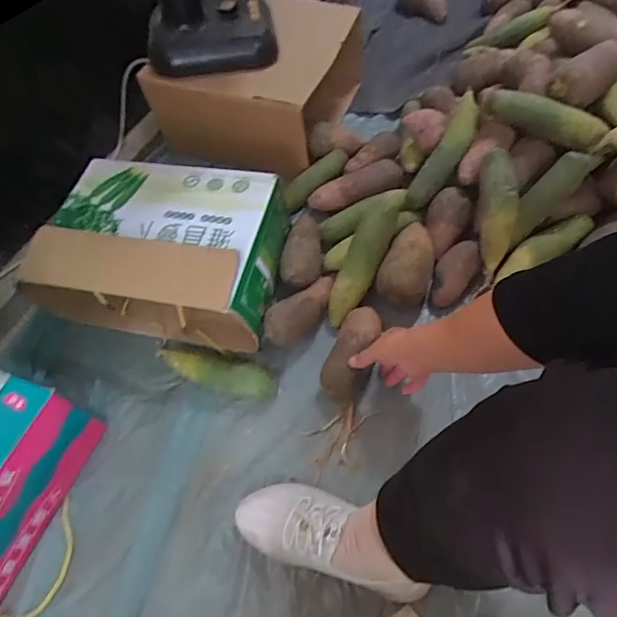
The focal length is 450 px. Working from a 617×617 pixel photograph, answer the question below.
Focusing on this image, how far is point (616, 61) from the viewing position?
2.444 feet

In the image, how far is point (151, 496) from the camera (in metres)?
0.618

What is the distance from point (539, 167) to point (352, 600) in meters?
0.701

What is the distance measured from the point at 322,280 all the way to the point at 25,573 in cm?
56.5

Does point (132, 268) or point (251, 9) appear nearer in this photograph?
point (132, 268)

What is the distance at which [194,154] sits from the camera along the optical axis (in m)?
1.021

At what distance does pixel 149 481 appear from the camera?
24.79 inches

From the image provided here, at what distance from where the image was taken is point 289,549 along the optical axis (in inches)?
20.34

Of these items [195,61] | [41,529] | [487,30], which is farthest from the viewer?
[487,30]

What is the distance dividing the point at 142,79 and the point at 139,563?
0.828 m

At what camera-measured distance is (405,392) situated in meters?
0.638

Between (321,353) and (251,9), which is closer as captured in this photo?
(321,353)

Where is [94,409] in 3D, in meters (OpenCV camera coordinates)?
(-0.326, 0.154, 0.696)

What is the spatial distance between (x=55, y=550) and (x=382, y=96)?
1202 millimetres

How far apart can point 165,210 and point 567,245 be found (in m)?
0.655

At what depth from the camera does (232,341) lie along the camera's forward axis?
741mm

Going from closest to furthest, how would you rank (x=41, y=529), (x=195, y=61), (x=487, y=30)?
(x=41, y=529), (x=195, y=61), (x=487, y=30)

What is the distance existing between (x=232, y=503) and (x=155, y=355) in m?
0.275

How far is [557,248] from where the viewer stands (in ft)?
2.396

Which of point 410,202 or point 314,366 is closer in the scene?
point 314,366

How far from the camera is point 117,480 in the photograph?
631 millimetres

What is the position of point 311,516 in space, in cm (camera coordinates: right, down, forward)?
(0.3, 23.8, 51.6)

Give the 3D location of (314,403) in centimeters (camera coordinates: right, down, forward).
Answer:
(0.9, 14.2, 67.8)
